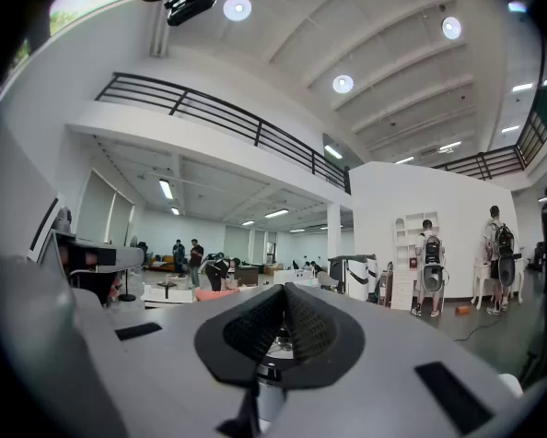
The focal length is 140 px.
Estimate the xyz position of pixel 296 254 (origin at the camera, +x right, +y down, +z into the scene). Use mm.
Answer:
(1377, 2230, 8406)

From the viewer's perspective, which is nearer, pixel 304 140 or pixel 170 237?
pixel 304 140

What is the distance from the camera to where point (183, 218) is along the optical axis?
633.4cm

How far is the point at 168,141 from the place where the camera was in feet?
5.22

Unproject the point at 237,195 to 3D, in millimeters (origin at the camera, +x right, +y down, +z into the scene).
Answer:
(-1060, -663, 3978)

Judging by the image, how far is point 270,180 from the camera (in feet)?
8.47

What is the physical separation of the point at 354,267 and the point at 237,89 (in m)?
4.75

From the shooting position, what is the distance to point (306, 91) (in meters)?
3.87

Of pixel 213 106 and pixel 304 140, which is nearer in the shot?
pixel 213 106

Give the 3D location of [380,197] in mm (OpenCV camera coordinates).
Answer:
(2924, -573, 3174)

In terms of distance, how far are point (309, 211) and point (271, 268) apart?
426.7 cm

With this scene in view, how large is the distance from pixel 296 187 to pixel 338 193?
1556 millimetres

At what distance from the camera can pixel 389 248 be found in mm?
2773

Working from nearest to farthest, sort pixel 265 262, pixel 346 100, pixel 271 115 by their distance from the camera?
pixel 271 115, pixel 346 100, pixel 265 262

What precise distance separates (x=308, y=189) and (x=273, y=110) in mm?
2460

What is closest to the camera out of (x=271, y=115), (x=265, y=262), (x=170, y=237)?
(x=271, y=115)

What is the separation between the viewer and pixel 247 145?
7.418 feet

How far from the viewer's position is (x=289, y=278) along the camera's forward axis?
17.949 ft

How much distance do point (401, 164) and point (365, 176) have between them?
1.13 meters

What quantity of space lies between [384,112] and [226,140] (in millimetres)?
6427

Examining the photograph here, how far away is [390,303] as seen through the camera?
211.6 centimetres

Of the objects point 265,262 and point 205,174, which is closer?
point 205,174

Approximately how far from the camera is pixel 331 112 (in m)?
4.58
